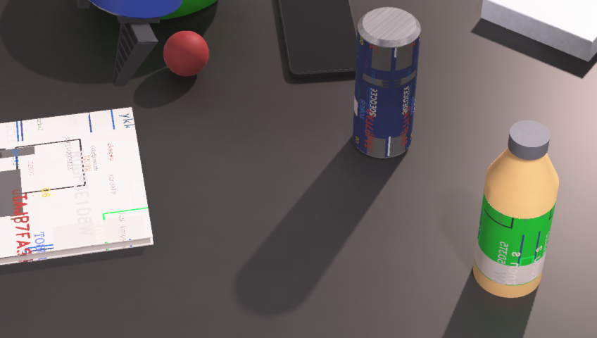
the ball at (186, 53) camera distance ... 1264 mm
camera-to-bottle at (517, 213) distance ... 1030 mm
the can at (385, 82) z distance from camera ... 1147 mm
the spot at pixel (136, 190) distance to camera ... 1170 mm
